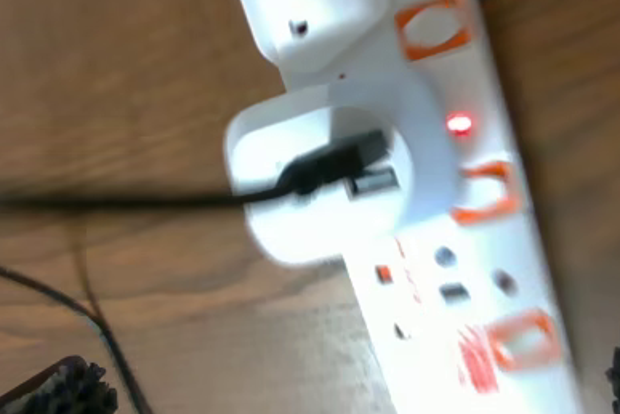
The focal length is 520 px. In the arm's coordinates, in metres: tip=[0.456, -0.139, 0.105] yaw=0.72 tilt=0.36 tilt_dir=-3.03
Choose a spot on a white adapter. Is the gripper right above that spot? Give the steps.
White adapter: at (305, 228)
Going straight down, the gripper lands at: (414, 240)
Error right in the picture ≈ -0.028 m
Error up in the picture ≈ 0.011 m
Picture right, in the arm's axes = (cos(yaw), sin(yaw)) = (cos(0.72), sin(0.72)) = (0.752, 0.659)
Picture up, in the arm's axes = (-sin(yaw), cos(yaw)) = (-0.659, 0.752)
Move = error right × picture right + error up × picture up = -0.028 × (0.752, 0.659) + 0.011 × (-0.659, 0.752) = (-0.028, -0.010) m
New position = tip + move = (0.456, -0.139) + (-0.028, -0.010) = (0.428, -0.149) m
Distance to move = √((-0.028)² + (-0.010)²) = 0.030 m
Lined up (within 0.02 m)? 0.030 ≥ 0.02, so no
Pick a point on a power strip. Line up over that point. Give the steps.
Power strip: at (450, 276)
Going straight down, the gripper lands at: (414, 240)
Error right in the picture ≈ 0.012 m
Error up in the picture ≈ -0.012 m
Picture right, in the arm's axes = (cos(yaw), sin(yaw)) = (cos(0.72), sin(0.72)) = (0.752, 0.659)
Picture up, in the arm's axes = (-sin(yaw), cos(yaw)) = (-0.659, 0.752)
Move = error right × picture right + error up × picture up = 0.012 × (0.752, 0.659) + (-0.012) × (-0.659, 0.752) = (0.017, -0.001) m
New position = tip + move = (0.456, -0.139) + (0.017, -0.001) = (0.473, -0.140) m
Distance to move = √(0.017² + (-0.001)²) = 0.017 m
Already lined up (within 0.02 m)? 0.017 < 0.02, so yes
